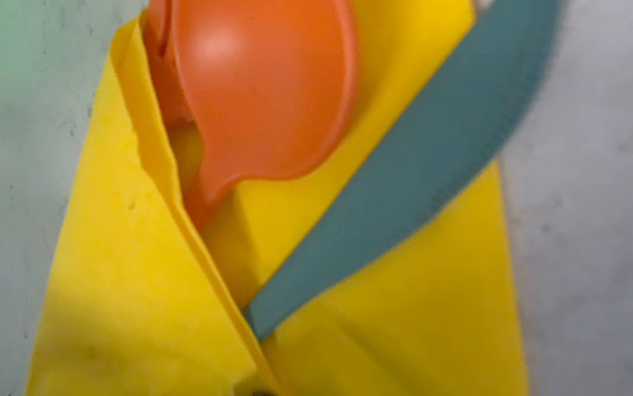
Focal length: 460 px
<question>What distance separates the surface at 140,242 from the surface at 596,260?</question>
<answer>8.1 centimeters</answer>
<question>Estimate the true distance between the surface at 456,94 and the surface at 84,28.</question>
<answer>10.2 centimeters</answer>
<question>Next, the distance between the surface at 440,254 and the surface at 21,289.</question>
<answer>14.7 centimeters</answer>
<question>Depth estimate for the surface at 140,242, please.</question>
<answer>9.7 centimeters</answer>
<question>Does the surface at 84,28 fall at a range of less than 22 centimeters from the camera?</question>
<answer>Yes</answer>
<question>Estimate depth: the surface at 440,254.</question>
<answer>7.7 centimeters</answer>
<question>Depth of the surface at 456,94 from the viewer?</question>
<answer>7.1 centimeters</answer>
